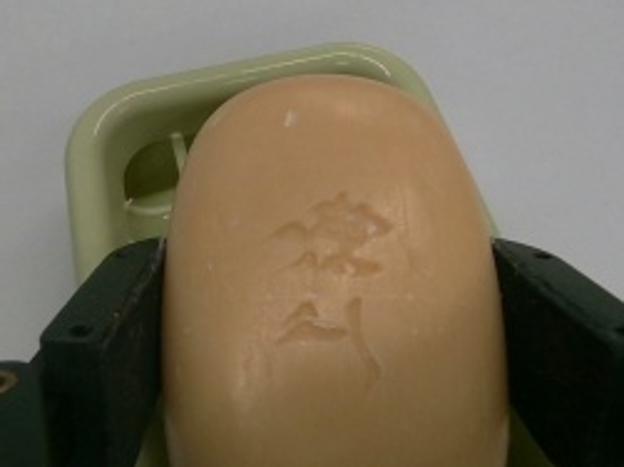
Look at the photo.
Q: If I'm looking through this camera, how far away is the dish located at (x=103, y=157)? Use a full sentence. Answer "NOT_FOUND" if you can't see it.
A: The range from the camera to the dish located at (x=103, y=157) is 11.5 cm.
